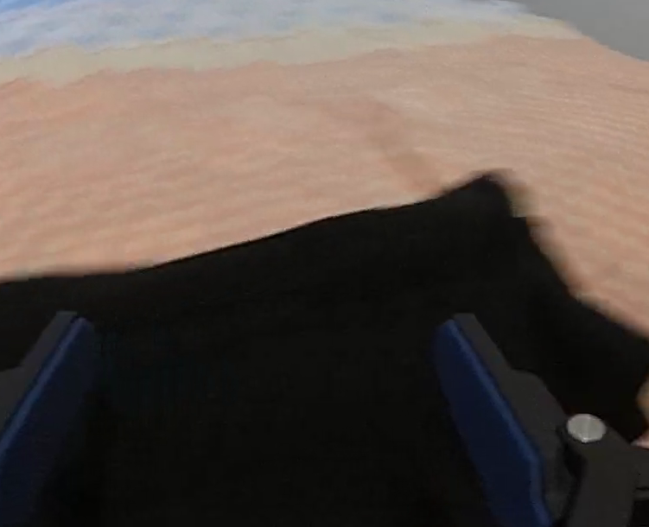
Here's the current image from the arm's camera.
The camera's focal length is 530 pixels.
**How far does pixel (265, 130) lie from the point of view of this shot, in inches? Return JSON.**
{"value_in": 13.7}

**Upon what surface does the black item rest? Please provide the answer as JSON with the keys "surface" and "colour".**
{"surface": "rippled fabric-like surface", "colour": "pinkish-orange"}

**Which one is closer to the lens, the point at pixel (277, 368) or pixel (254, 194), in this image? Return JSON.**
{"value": "point at pixel (277, 368)"}

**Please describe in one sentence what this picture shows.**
The picture shows a piece of black fabric on a pinkish-orange, rippled surface, with the two dark blue and black fingers of a gripper in the foreground.

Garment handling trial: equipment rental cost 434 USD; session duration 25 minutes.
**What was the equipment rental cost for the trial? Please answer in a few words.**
434 USD

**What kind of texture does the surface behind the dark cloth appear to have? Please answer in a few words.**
Fine, wavy ripples

